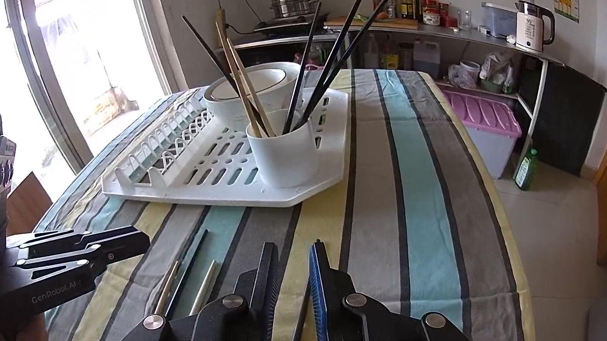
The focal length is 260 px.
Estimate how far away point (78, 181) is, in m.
0.42
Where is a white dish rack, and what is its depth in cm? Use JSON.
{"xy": [189, 159], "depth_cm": 35.9}
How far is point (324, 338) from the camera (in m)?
0.07
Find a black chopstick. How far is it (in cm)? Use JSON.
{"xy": [294, 102], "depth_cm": 27.2}
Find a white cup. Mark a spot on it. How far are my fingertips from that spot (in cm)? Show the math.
Where the fingertips would meet: pixel (293, 257), depth ~ 12.9 cm
White cup: pixel (287, 161), depth ~ 25.0 cm
Forward = object depth - fingertip depth = 25.0 - 12.9 = 12.1 cm
Right of the fingertips ~ -0.5 cm
Down from the fingertips ~ -6.0 cm
Total distance = sqrt(forward**2 + right**2 + down**2) = sqrt(12.1**2 + (-0.5)**2 + (-6.0)**2) = 13.5 cm
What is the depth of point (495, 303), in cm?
14.2
